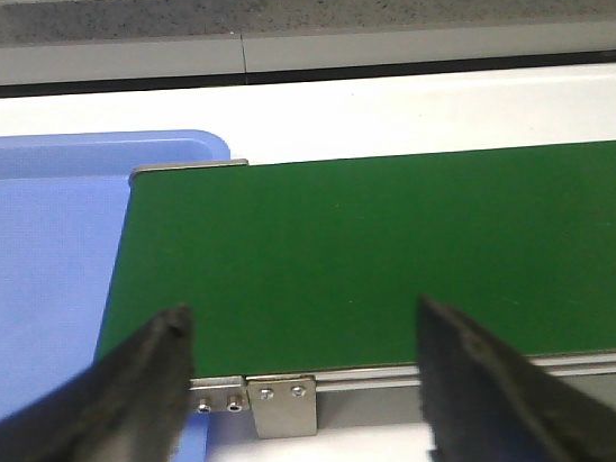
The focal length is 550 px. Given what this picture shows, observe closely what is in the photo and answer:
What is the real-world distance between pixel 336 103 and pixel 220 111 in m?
0.105

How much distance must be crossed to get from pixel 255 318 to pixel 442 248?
0.112 meters

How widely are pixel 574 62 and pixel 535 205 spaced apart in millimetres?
276

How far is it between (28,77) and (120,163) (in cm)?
15.9

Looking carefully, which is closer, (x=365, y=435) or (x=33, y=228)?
(x=365, y=435)

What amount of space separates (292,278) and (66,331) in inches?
6.37

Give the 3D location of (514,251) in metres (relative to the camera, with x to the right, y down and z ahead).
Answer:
(0.115, 0.011, 0.310)

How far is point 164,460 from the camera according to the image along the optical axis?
0.100m

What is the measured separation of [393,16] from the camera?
488 millimetres

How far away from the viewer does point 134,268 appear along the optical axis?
0.312 m

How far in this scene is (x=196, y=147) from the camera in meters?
0.438

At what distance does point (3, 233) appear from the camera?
1.351ft

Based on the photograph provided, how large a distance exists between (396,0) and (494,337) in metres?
0.438

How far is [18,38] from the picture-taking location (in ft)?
1.569

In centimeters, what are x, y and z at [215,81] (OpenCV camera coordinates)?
(-9.0, -14.5, 52.9)

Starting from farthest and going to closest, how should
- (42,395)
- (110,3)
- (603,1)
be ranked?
(603,1) → (110,3) → (42,395)

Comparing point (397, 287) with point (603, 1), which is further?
point (603, 1)

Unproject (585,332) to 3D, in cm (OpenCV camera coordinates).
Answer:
(13.7, 5.0, 27.8)

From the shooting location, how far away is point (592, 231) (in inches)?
12.48

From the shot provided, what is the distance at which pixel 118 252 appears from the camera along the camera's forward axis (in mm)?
320

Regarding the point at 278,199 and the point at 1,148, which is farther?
the point at 1,148

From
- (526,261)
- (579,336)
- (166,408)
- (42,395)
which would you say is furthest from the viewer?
(42,395)

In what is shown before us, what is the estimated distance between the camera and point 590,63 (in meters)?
0.530
